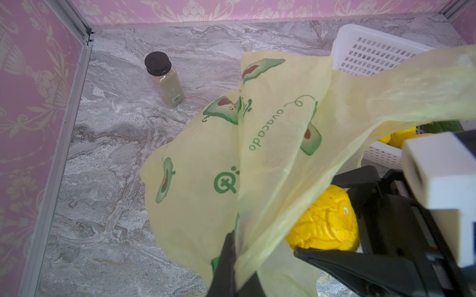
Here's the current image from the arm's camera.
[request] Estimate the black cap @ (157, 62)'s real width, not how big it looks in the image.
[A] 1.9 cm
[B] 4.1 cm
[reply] B
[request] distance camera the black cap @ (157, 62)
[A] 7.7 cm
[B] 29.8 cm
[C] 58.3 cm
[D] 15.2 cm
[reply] B
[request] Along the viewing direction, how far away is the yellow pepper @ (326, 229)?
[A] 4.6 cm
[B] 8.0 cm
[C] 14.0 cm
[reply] C
